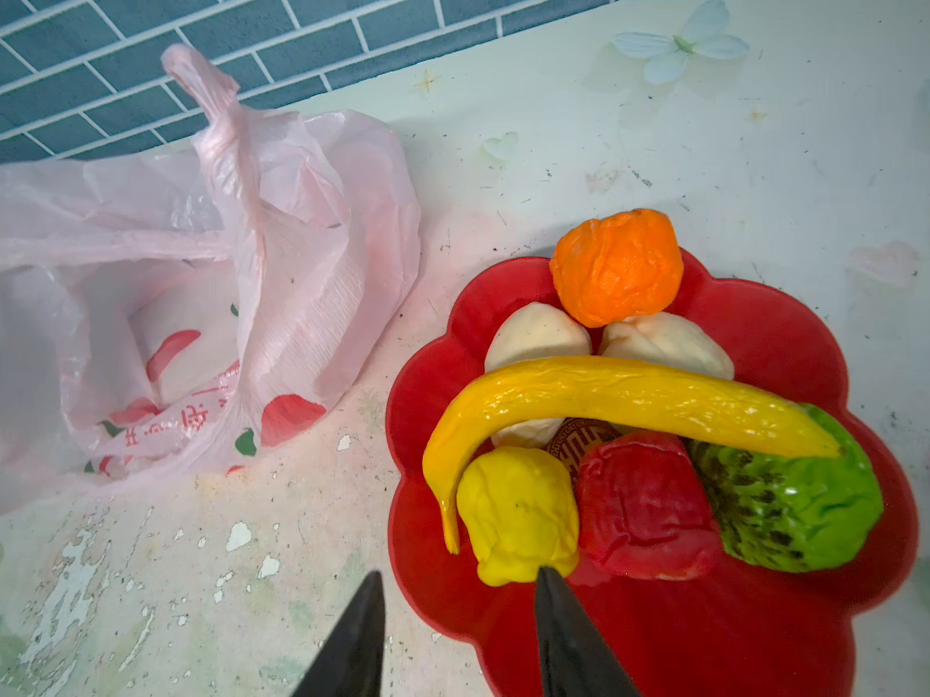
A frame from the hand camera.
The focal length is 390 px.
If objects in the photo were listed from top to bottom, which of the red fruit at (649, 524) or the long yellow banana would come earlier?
the long yellow banana

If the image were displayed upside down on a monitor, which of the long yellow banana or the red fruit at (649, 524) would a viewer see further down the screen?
the long yellow banana

